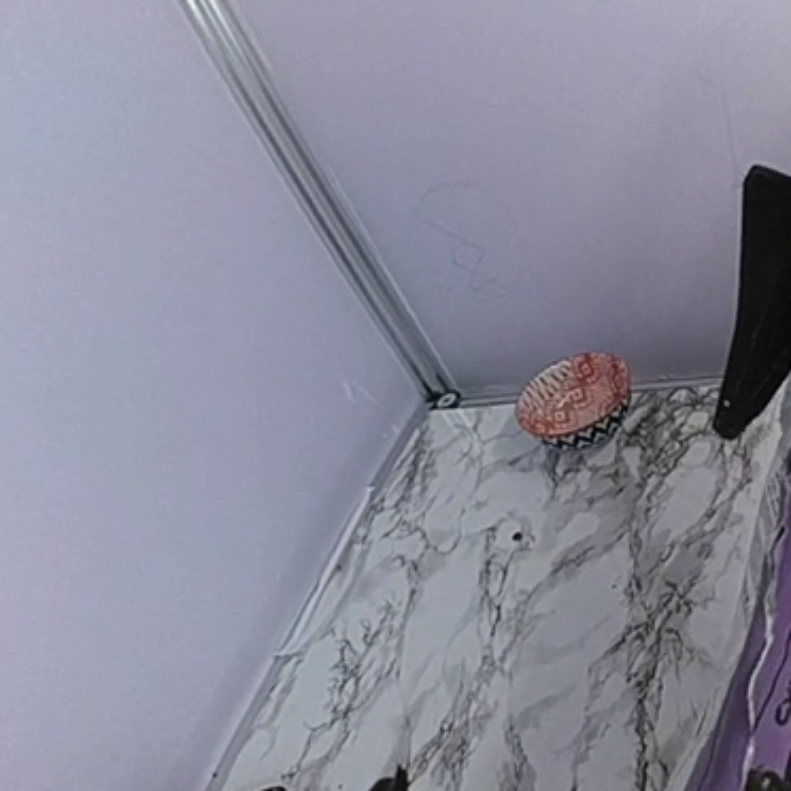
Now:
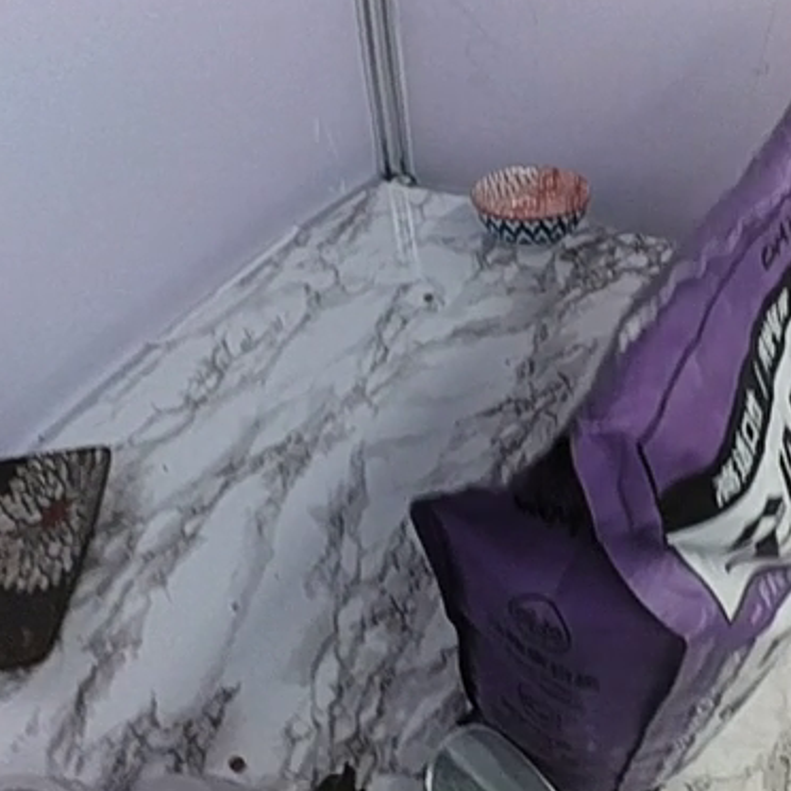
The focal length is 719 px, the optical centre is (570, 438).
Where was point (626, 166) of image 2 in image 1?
[651, 318]
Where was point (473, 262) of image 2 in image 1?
[545, 480]
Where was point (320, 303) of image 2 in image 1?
[419, 572]
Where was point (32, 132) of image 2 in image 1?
[91, 527]
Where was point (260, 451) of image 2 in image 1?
[421, 749]
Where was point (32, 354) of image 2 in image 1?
[177, 710]
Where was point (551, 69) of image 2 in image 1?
[541, 253]
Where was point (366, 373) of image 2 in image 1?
[488, 639]
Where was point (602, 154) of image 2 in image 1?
[624, 314]
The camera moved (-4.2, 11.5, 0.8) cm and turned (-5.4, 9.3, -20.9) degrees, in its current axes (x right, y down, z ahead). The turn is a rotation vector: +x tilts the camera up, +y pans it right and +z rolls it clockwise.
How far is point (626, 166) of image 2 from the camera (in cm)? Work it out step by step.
In image 1: (651, 318)
Lens distortion: too large to triangulate
Depth by eye ≈ 74.4 cm
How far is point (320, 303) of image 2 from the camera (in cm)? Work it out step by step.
In image 1: (419, 572)
Lens distortion: too large to triangulate
Depth by eye ≈ 63.4 cm
